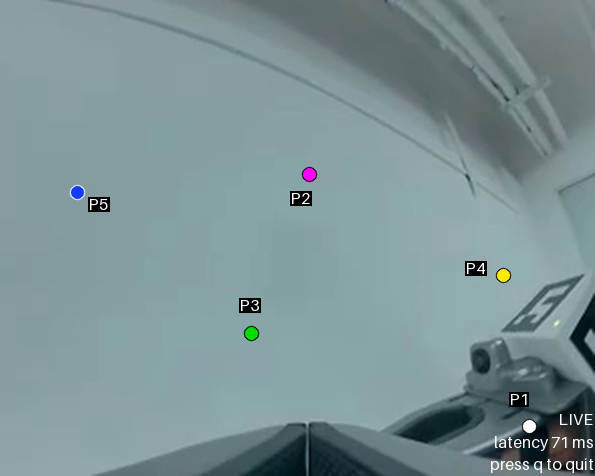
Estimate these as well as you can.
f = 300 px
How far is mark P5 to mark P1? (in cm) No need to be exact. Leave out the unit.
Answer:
66
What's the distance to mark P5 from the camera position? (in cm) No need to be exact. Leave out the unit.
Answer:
49
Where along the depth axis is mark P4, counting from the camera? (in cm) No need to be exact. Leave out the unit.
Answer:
132
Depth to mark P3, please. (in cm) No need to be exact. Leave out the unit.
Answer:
55
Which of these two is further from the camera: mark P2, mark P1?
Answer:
mark P2
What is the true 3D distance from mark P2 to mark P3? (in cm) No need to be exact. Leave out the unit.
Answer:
46
